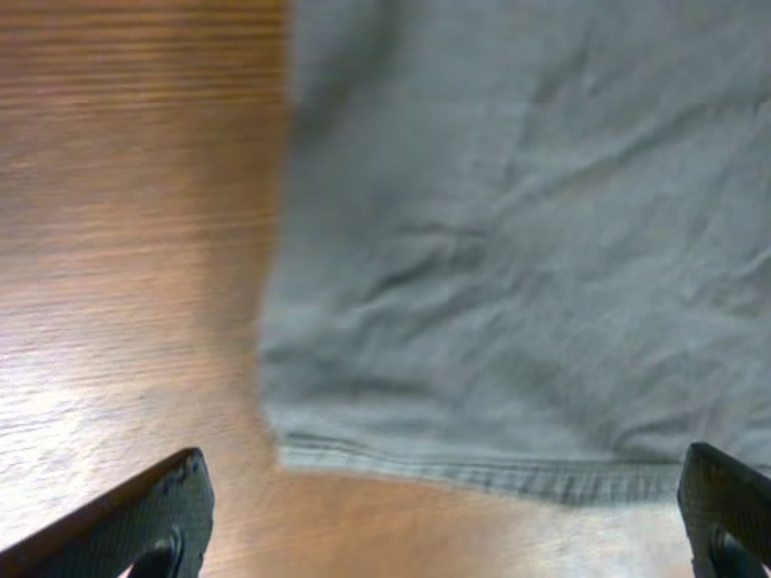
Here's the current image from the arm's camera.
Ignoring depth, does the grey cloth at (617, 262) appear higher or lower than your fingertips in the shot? Higher.
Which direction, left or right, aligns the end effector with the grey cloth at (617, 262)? Right.
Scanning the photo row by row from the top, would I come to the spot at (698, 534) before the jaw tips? No.
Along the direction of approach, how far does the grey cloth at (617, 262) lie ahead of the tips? 6.9 cm.
